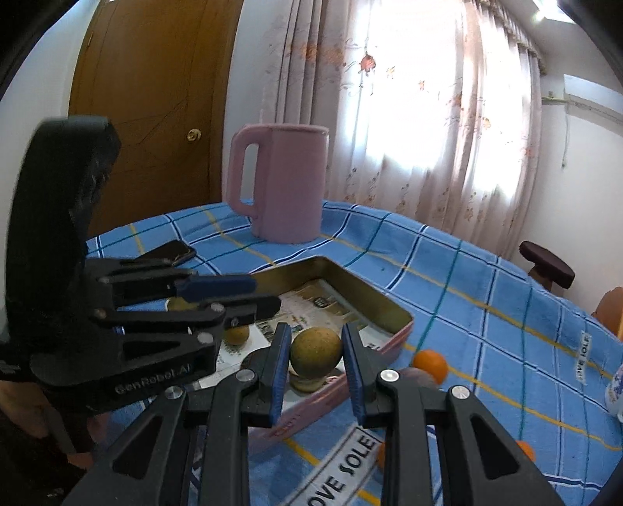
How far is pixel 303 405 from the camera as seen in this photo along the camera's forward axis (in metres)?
0.133

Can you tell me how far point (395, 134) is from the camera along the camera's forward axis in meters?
1.021

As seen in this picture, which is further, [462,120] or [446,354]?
[462,120]

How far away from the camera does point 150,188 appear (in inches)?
32.25

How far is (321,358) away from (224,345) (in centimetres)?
14.8

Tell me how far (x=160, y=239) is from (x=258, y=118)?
0.681 metres

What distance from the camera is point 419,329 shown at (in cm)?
26.6

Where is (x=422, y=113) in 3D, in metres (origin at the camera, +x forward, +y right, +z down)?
(0.985, 0.578, -0.824)

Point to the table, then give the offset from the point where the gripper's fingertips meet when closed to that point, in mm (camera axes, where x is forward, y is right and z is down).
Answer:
(487, 323), offset (145, 251, 44)

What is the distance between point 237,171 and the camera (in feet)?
1.171

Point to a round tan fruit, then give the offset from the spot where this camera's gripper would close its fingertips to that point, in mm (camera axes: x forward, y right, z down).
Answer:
(315, 352), offset (-25, 0, 2)

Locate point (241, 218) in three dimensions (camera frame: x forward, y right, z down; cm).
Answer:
(48.3, -15.4, -10.5)

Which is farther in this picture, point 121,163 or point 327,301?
point 121,163

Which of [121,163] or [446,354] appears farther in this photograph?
[121,163]

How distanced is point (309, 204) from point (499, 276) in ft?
1.178

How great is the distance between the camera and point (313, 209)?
431mm

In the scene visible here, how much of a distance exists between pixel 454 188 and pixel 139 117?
1.702 m

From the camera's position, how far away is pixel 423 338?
252 millimetres

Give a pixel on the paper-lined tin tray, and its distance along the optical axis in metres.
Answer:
(393, 308), 0.233 metres

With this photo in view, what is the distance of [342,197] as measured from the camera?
3.593ft
